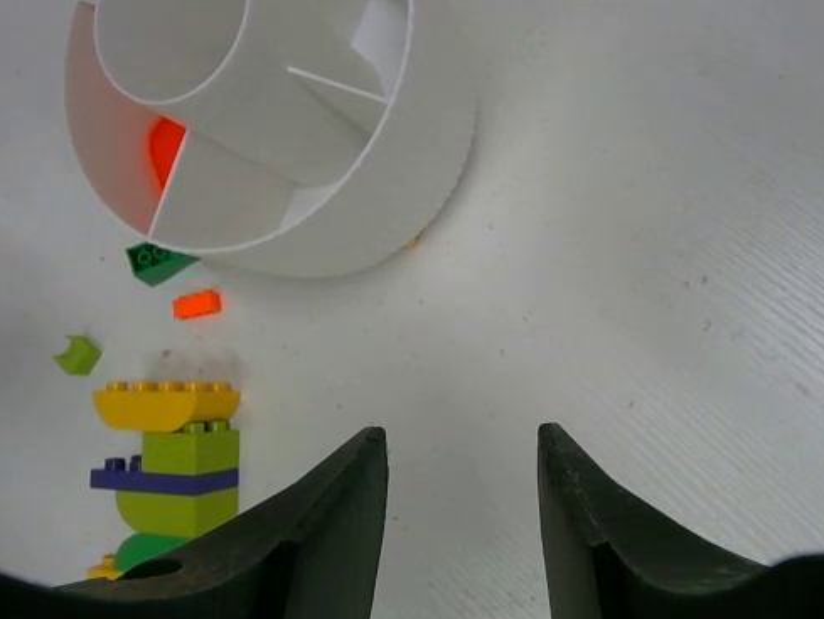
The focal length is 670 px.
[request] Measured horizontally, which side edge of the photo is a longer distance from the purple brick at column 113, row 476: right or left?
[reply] Right.
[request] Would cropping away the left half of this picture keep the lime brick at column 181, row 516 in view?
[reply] No.
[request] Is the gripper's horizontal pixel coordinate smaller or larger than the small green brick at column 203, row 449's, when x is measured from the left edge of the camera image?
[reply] Larger.
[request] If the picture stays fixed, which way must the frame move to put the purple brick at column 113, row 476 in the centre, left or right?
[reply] Left.
